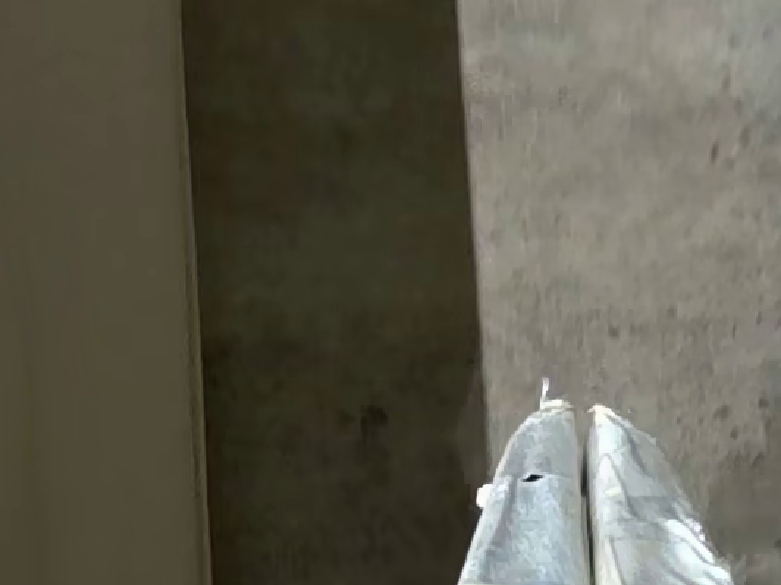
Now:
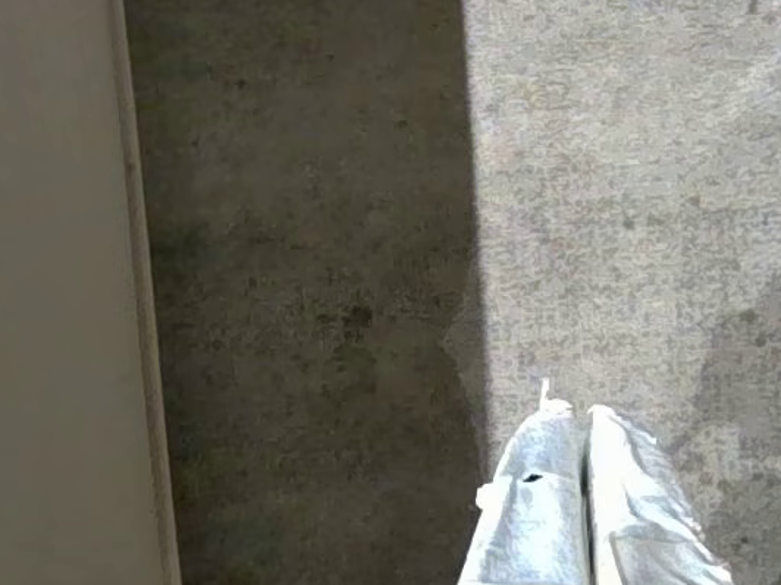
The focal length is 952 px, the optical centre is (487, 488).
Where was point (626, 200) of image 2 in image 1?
[610, 312]
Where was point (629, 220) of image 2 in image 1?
[613, 330]
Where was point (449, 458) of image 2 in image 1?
[455, 542]
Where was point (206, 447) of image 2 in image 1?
[232, 533]
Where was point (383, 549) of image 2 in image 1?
out of view
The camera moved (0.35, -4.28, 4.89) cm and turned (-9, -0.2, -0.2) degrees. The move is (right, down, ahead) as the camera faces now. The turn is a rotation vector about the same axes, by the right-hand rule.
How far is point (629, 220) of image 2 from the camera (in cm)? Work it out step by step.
In image 1: (613, 330)
Lens distortion: small
Corrected for the turn = (613, 330) rotated by (9, 0.2, 0.2) degrees = (622, 171)
Shift in y = 171 - 220 = -49 px
Pixels from centre = 171 - 488 = -317 px
Depth = (focal length * move down - pixels from centre * move ahead) / shift = (952 * (-4.28) - (-317) * 4.89) / (-49) = (-4074.56 - (-1550.13)) / (-49) = -2524.43 / (-49) = 51.5 cm
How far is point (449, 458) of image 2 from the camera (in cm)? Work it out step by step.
In image 1: (455, 542)
Lens distortion: small
Corrected for the turn = (455, 542) rotated by (9, 0.2, 0.2) degrees = (458, 392)
Shift in y = 392 - 458 = -66 px
Pixels from centre = 392 - 488 = -96 px
Depth = (focal length * move down - pixels from centre * move ahead) / shift = (952 * (-4.28) - (-96) * 4.89) / (-66) = (-4074.56 - (-469.44)) / (-66) = -3605.12 / (-66) = 54.6 cm
